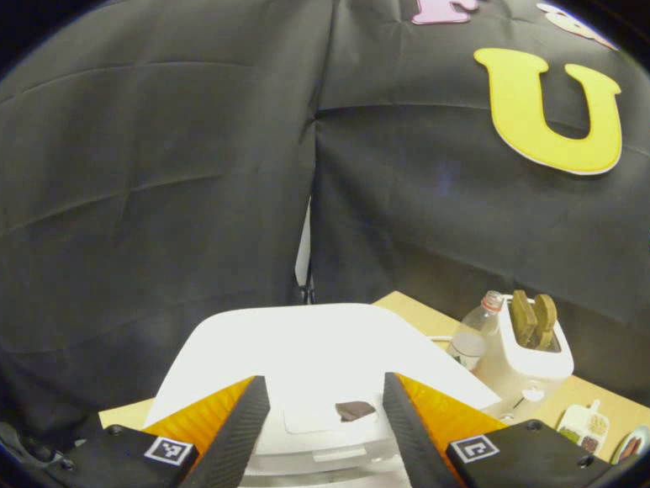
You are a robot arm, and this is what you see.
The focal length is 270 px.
Q1. Is the point at (482, 392) or is the point at (161, 151) the farther one from the camera?
A1. That's the point at (161, 151).

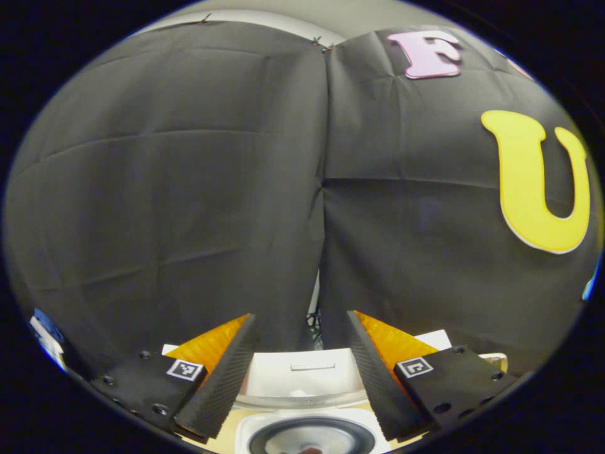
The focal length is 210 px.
Q2. Is the point at (133, 232) or is the point at (286, 188) the farther one from the camera?
A2. That's the point at (286, 188).

